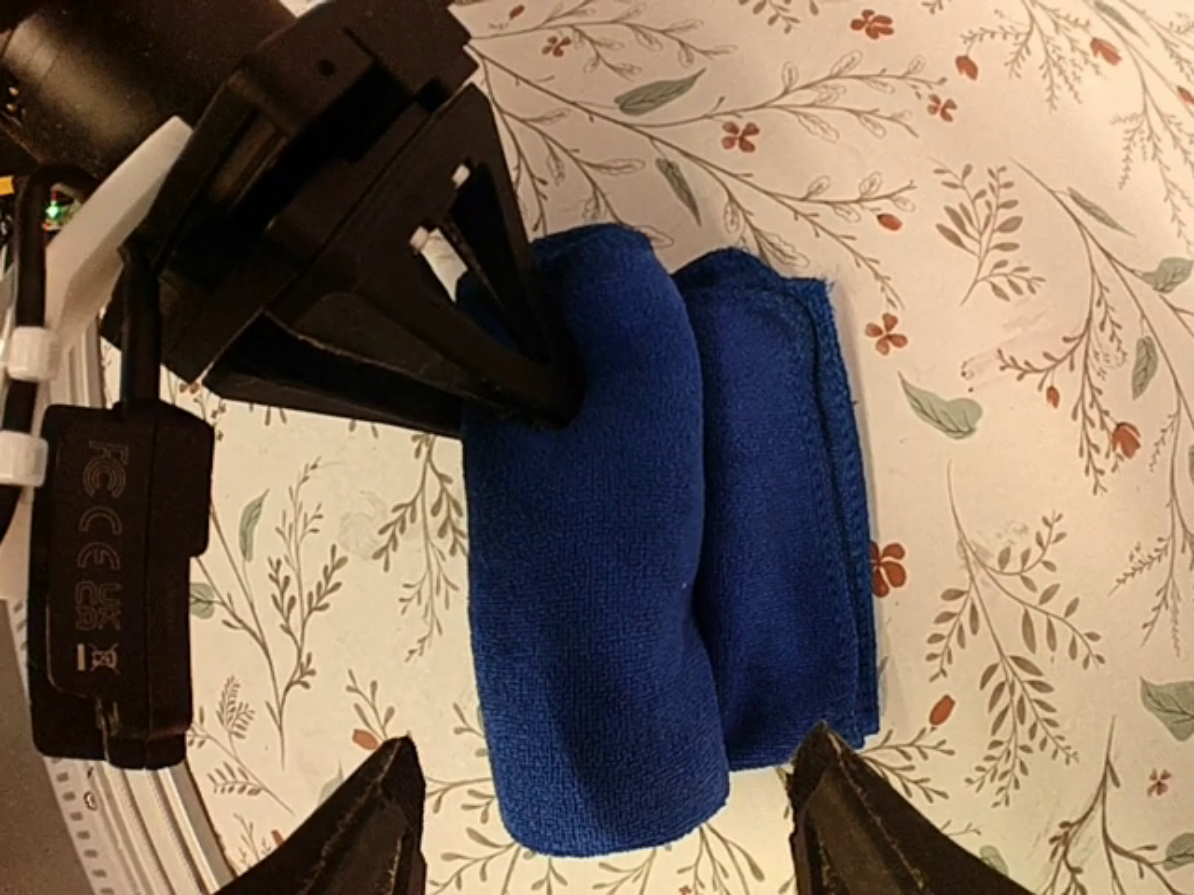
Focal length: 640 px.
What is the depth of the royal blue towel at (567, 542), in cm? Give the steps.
Actual span: about 5.3 cm
Edges: (471, 549), (700, 533)
Span in pixels = sqrt((700 - 471)^2 + (549 - 533)^2) = 230 px
Distance from the camera = focal length * actual span / span in pixels = 640 * 5.3 / 230 = 14.7 cm
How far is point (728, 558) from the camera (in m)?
0.161
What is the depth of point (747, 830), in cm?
16.1
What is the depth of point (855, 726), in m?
0.156
